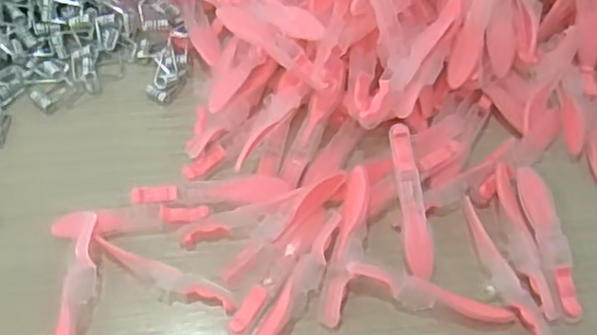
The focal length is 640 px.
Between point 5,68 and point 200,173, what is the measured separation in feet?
0.434

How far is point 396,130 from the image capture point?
32.2 cm

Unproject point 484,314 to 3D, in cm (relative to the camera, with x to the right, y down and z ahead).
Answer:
(8.7, 6.9, 29.9)

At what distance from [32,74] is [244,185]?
0.476 ft

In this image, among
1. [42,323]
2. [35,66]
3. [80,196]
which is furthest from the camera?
[35,66]

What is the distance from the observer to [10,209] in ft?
1.074

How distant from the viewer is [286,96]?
33.9 centimetres

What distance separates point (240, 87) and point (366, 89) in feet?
0.222

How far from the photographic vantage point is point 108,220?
317 millimetres

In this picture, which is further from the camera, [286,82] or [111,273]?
[286,82]

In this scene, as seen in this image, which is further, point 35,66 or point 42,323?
point 35,66

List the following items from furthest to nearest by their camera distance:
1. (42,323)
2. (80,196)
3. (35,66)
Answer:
(35,66)
(80,196)
(42,323)

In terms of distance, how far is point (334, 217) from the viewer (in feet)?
1.038

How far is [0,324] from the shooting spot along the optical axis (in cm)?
29.9

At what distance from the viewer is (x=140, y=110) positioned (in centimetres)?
36.1

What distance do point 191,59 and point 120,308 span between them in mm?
145

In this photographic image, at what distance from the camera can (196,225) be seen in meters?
0.316

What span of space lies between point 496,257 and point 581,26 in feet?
0.540

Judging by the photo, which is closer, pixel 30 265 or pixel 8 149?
pixel 30 265

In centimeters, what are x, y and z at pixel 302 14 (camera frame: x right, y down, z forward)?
(0.2, -8.1, 33.7)

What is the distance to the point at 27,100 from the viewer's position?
35.8 centimetres

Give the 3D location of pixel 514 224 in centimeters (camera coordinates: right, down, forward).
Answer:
(10.6, 2.8, 31.5)

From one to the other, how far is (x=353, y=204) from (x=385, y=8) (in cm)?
10.4
